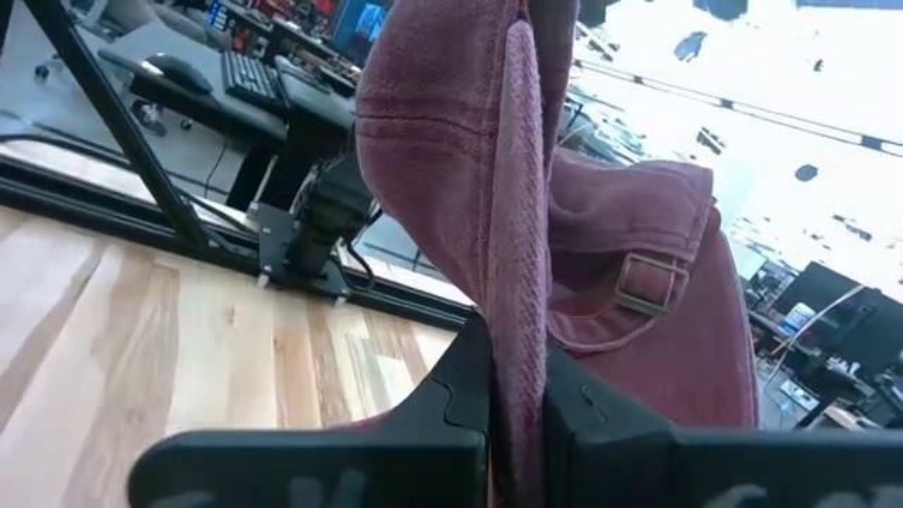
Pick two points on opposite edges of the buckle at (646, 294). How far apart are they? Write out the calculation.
Actual size ≈ 2.0 cm
Endpoints: (640, 313), (659, 261)
Apparent size = √((659 − 640)² + (313 − 261)²) = 55 px
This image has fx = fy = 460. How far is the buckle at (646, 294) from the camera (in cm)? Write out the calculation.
Distance from the camera = focal length × actual size / apparent size = 460 × 2.0 / 55 = 16.7 cm
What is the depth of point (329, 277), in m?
0.638
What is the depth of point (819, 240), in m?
3.768
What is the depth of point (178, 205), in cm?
51.4
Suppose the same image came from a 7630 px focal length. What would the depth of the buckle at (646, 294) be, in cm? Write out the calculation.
Distance from the camera = focal length × actual size / apparent size = 7630 × 2.0 / 55 = 277.5 cm
